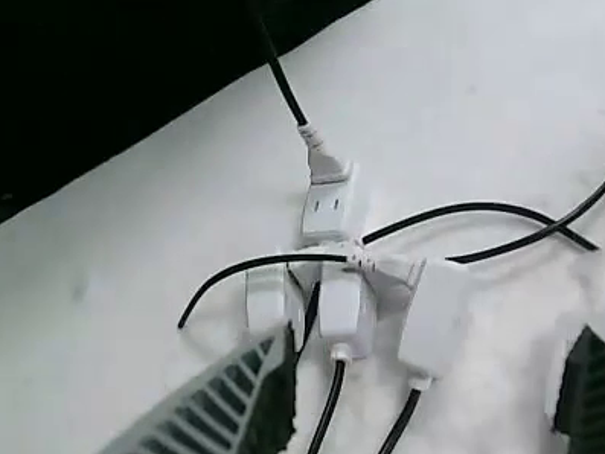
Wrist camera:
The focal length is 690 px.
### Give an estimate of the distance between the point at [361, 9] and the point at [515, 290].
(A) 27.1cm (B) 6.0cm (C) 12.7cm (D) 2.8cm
A

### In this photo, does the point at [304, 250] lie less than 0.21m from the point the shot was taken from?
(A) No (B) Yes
A

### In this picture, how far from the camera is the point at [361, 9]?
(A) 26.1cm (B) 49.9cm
B

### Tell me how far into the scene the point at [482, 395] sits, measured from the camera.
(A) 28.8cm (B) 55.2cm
A

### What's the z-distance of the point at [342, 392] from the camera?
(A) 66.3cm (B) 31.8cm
B

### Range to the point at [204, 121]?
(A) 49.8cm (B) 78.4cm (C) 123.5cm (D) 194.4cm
A

